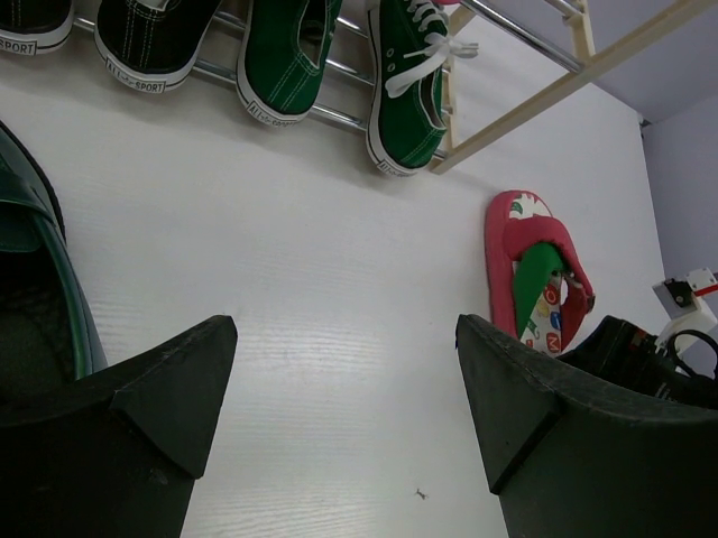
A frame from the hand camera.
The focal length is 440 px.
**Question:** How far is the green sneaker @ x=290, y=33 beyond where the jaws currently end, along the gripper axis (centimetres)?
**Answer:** Around 27.1 centimetres.

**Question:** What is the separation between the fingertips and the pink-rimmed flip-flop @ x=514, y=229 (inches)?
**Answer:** Around 15.2 inches.

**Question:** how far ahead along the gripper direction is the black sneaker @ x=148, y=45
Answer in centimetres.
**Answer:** Around 20.9 centimetres.

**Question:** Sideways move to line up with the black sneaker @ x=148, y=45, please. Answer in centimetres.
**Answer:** Left 13.0 centimetres.

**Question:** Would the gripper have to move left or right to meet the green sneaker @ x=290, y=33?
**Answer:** Left.

